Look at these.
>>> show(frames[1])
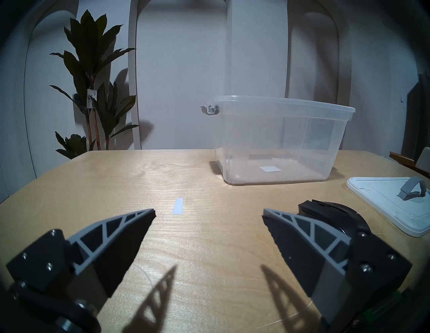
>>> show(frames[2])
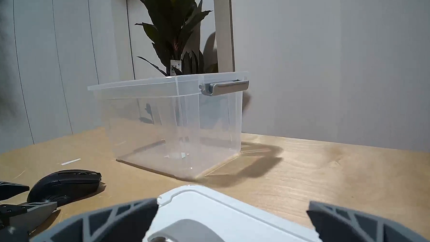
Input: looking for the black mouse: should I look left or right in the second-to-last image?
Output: Right.
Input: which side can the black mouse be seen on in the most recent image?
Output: Left.
